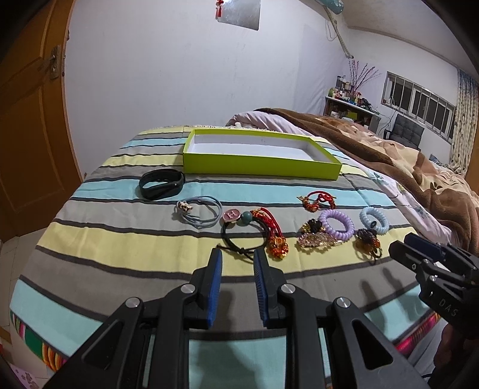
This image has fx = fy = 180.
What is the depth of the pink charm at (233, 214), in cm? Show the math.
Physical size ~ 2.0 cm
Edges: (222, 218), (240, 212)
Size in the image = sqrt((240 - 222)**2 + (218 - 212)**2) = 19 px
Distance = focal length * physical size / size in the image = 180 * 2.0 / 19 = 18.9 cm
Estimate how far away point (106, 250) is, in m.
0.15
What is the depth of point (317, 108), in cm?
197.8
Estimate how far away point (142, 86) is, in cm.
90.3
